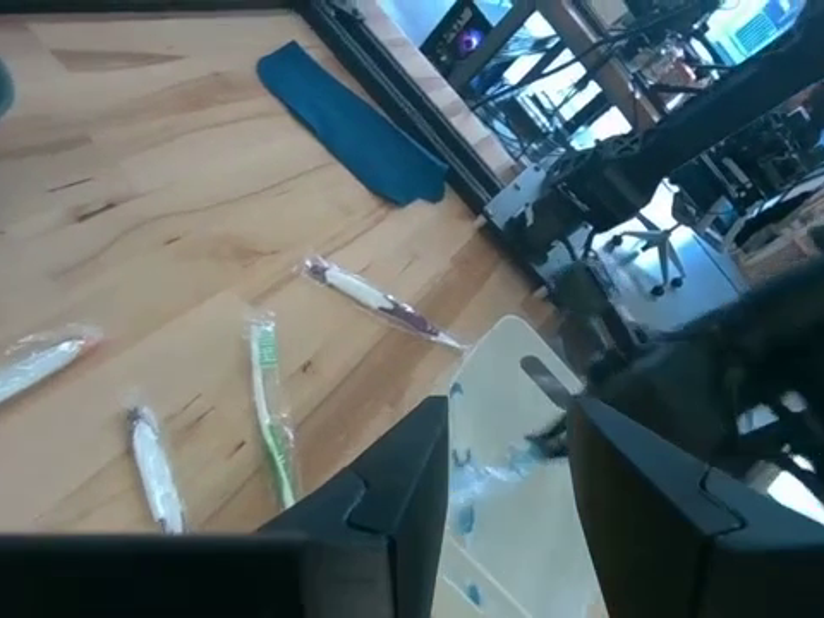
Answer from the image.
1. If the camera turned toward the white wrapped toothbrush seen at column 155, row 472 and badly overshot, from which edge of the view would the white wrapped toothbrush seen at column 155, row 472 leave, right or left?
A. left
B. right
B
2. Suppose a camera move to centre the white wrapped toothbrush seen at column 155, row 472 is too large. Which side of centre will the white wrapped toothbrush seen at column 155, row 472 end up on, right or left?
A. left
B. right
B
